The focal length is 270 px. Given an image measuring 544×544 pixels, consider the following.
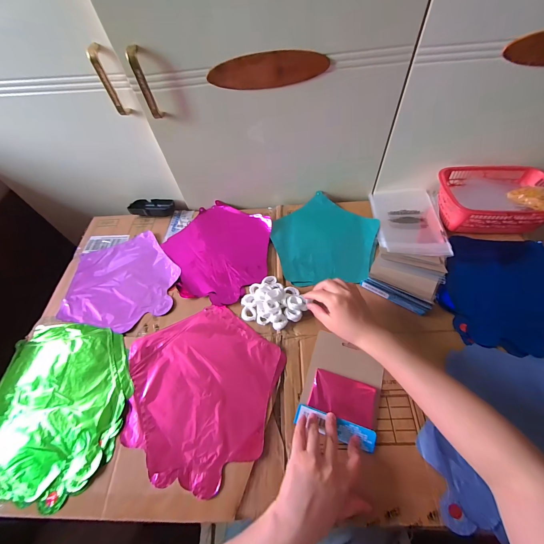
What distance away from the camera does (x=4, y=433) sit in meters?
0.427

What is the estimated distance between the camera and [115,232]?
2.240 ft

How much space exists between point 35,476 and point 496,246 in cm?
89.6

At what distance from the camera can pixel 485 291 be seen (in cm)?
50.8

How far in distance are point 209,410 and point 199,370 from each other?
64 millimetres

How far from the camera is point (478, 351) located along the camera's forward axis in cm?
44.3

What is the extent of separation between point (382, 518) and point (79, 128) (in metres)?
1.493

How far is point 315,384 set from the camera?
42.9 cm

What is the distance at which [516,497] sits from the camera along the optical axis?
0.265 meters

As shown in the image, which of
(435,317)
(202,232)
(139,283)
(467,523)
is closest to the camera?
(467,523)

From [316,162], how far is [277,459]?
62.3 centimetres

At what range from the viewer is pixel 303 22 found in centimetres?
58.9

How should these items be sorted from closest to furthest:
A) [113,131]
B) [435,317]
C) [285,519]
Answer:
[285,519] < [435,317] < [113,131]

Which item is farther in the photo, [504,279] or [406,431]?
[504,279]

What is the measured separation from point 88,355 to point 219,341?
0.240m

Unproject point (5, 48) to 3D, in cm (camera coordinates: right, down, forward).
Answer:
(-114.6, -96.0, 115.3)

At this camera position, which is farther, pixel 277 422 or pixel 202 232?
pixel 202 232

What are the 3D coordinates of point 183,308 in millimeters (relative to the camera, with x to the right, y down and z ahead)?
(-172, 71, 524)

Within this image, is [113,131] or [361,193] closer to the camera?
[361,193]

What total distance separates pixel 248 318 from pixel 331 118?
495 millimetres

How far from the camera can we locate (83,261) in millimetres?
620

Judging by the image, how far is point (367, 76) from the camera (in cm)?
56.5

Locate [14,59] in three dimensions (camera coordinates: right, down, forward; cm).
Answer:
(-113.7, -93.8, 118.3)
